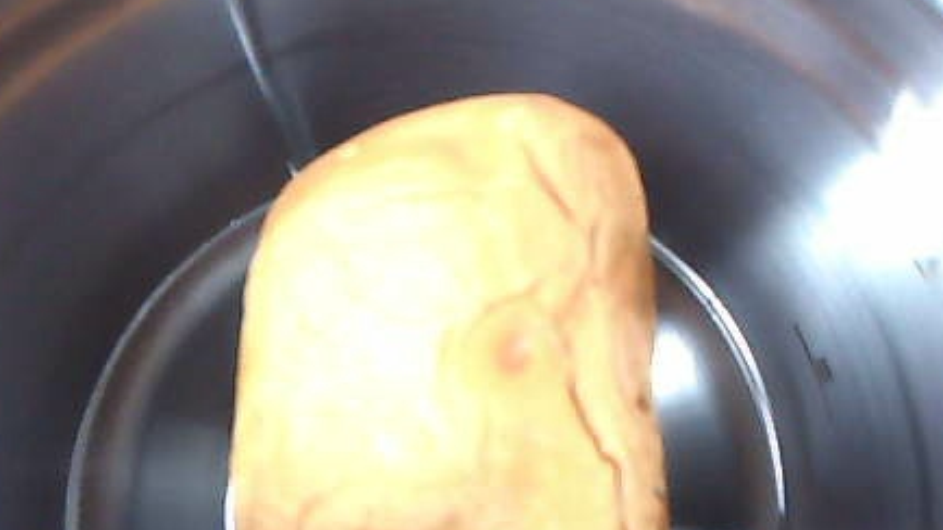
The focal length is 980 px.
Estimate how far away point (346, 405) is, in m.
0.091
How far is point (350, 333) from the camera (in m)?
0.093
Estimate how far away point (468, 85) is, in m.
0.133
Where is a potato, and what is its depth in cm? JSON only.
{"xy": [455, 481], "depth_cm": 8.8}
